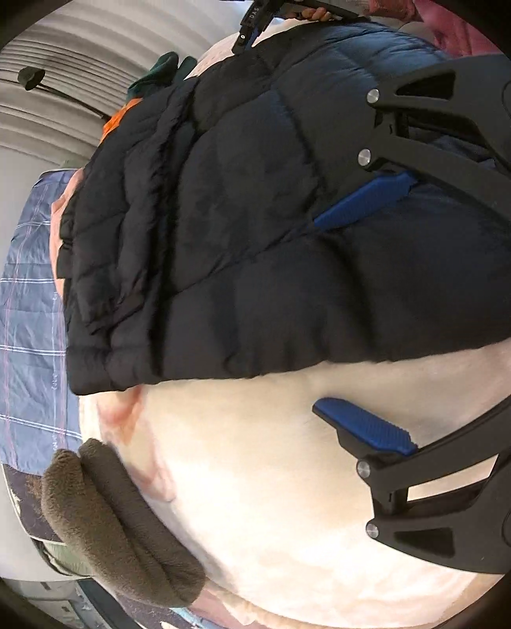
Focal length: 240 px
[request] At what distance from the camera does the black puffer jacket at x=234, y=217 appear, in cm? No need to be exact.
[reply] ~15 cm.
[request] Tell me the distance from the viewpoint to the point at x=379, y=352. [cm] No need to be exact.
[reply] ~9 cm.
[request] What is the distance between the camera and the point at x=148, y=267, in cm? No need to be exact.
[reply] ~17 cm.
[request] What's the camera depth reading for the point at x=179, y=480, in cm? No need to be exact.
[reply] ~18 cm.
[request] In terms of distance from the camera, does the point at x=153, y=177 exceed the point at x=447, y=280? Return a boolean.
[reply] True
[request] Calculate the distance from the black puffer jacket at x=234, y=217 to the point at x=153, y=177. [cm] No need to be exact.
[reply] ~11 cm.
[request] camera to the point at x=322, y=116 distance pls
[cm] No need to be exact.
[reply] ~12 cm.
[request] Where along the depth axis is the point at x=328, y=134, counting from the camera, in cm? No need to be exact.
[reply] ~12 cm.
